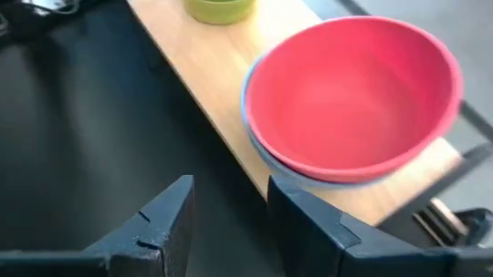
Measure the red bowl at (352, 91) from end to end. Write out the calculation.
True size ~ 15.3 cm
Edges: (259, 150), (445, 46)
Size in the image = sqrt((445 - 259)**2 + (150 - 46)**2) = 213 px
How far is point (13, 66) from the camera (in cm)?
55.0
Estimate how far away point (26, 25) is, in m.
0.563
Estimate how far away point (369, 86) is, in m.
0.269
